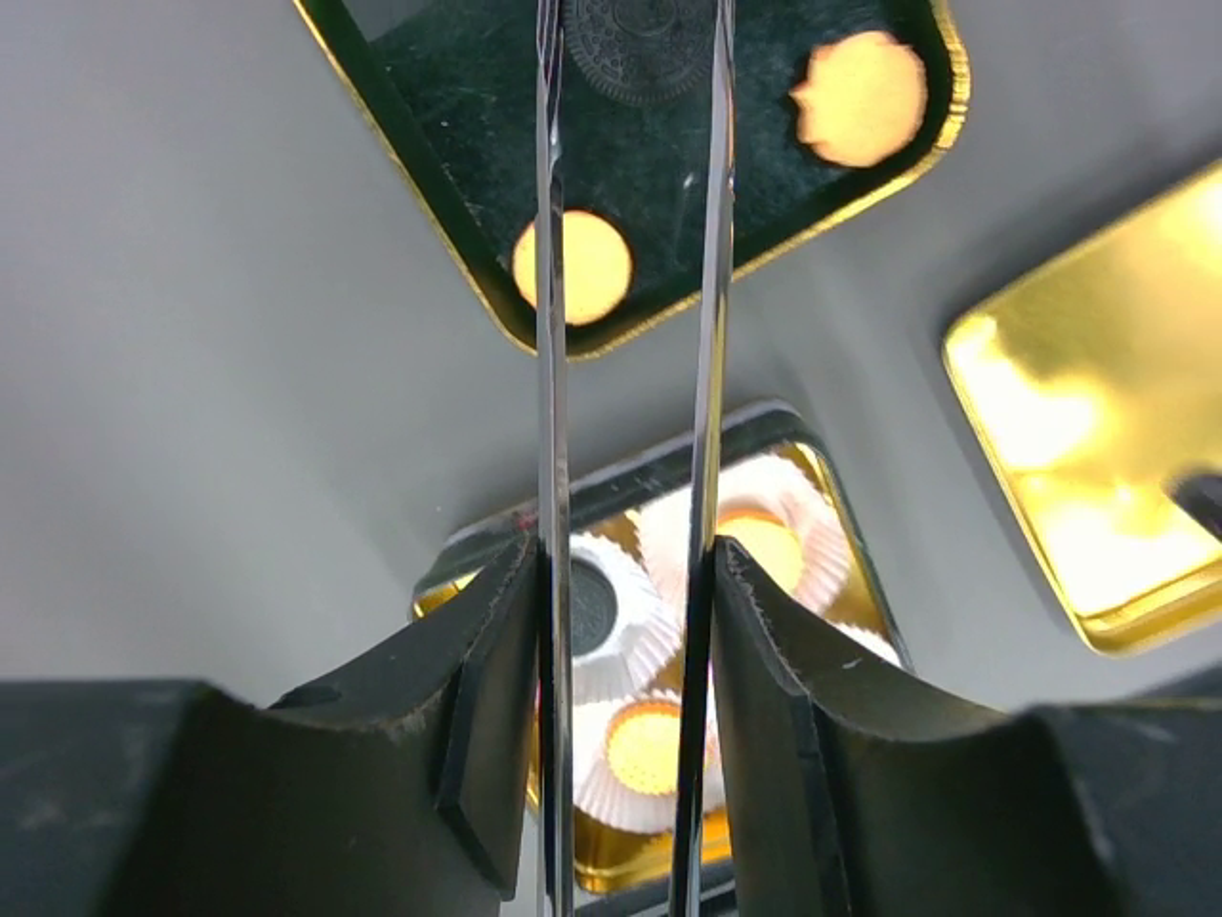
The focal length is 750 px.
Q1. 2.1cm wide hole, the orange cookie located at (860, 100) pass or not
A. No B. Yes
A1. A

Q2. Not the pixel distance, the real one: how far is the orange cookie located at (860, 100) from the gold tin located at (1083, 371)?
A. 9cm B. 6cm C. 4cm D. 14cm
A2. D

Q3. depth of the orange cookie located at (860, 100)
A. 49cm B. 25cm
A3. B

